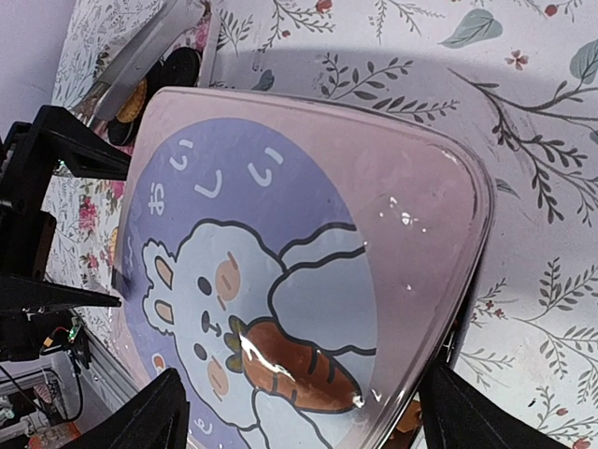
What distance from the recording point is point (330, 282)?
94 millimetres

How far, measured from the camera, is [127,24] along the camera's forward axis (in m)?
0.284

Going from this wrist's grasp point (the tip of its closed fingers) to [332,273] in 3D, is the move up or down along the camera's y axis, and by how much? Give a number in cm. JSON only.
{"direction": "up", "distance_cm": 3.7}

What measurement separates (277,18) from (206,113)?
0.104m

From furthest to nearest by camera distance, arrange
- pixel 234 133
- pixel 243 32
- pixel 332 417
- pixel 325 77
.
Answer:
1. pixel 243 32
2. pixel 325 77
3. pixel 234 133
4. pixel 332 417

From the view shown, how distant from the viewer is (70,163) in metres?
0.183

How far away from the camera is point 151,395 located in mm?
74

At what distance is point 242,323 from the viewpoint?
0.113 metres

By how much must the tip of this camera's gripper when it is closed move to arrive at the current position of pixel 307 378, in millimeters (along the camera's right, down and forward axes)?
(1, -1, 4)

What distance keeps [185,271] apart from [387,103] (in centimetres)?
12.6

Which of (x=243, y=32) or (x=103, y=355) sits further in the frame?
(x=103, y=355)

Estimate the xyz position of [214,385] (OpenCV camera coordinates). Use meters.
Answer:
(-0.037, 0.071, 0.124)

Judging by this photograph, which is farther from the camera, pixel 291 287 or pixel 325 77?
pixel 325 77

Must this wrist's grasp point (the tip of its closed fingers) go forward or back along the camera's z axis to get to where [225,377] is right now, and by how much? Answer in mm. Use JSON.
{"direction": "forward", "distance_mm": 25}

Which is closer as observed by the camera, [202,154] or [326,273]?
[326,273]

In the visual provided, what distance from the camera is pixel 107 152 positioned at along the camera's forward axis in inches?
6.71

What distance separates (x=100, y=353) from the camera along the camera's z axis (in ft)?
1.208

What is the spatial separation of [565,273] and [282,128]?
0.140 metres

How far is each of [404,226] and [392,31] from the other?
12.0 centimetres

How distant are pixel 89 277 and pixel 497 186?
0.416m

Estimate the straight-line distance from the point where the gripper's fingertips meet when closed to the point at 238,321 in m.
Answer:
0.035

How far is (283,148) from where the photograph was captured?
0.106 metres

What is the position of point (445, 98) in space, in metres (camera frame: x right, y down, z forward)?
(0.070, -0.059, 0.135)

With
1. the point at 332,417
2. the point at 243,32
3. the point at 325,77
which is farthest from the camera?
the point at 243,32

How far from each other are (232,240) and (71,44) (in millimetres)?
563

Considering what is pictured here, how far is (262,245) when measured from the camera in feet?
0.357

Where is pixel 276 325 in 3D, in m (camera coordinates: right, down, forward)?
(-0.008, 0.035, 0.104)
